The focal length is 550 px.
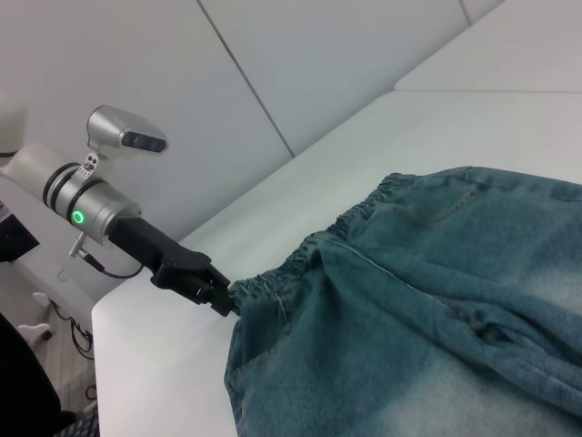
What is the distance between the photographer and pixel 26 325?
320.4 cm

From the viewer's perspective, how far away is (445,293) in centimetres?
37.5

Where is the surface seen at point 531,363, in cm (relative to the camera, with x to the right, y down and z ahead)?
(12.4, 7.6, 29.3)

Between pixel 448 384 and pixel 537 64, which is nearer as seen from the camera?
pixel 448 384

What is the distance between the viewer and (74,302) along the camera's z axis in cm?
183.5

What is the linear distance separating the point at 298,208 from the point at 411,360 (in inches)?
15.04

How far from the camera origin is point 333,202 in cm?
68.1

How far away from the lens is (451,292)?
371 millimetres

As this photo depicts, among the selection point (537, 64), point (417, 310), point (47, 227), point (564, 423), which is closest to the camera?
point (564, 423)

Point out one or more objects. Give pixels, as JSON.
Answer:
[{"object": "gathered band", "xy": [300, 259]}]

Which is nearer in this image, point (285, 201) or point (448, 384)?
point (448, 384)

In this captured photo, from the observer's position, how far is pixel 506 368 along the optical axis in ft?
0.978

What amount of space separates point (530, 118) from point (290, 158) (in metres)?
0.420

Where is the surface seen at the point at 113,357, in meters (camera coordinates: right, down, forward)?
(-0.218, 0.163, 0.659)

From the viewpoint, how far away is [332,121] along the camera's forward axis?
922 millimetres

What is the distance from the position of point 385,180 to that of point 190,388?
0.280m

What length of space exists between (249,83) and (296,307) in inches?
18.53

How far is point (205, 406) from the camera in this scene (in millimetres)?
477
